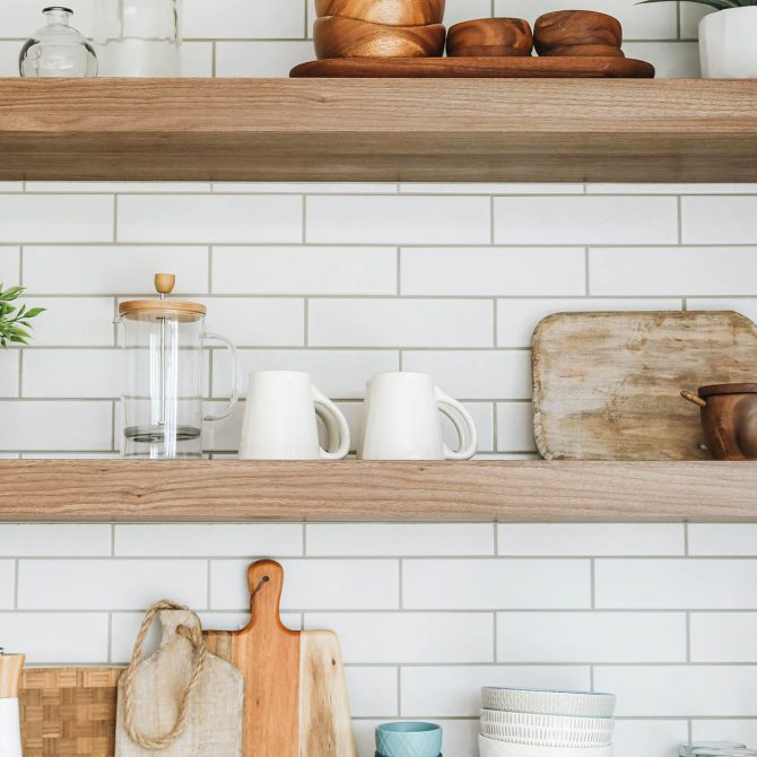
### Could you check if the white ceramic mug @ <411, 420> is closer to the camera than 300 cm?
yep

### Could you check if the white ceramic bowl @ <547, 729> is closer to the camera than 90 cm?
nope

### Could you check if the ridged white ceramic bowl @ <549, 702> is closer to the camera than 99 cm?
nope

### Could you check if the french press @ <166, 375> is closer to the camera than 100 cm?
nope

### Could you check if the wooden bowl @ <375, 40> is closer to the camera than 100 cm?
nope

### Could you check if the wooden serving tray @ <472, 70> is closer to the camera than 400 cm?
yep

